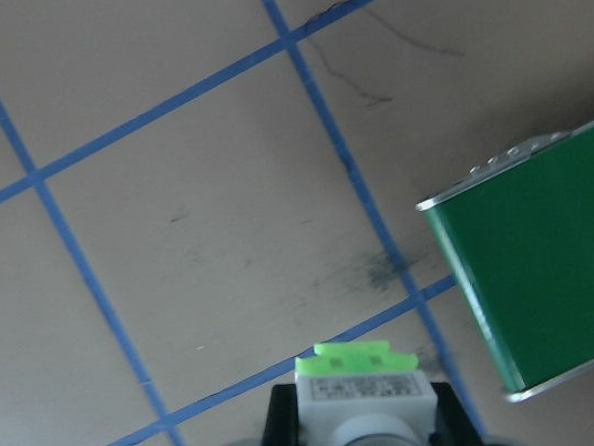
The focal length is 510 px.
Estimate, in the real 3D scene, the distance from the point at (503, 223) to the point at (412, 242). Answer in metres. Just the number.
0.090
What depth does the camera see the point at (412, 242) at (metres)? Just the number.
0.428
Would the point at (387, 132) be farther from the viewpoint than the point at (503, 223)? Reply YES or NO.
YES.
Measured from the camera, is the point at (371, 224) farther than the point at (505, 342)? Reply YES or NO.
YES.
So how far away from us is the point at (255, 332) in this picture (metres)? Just the number.
0.443
Give the depth of the point at (101, 39) relative to the camera. Answer in metres. Just the number.
0.429
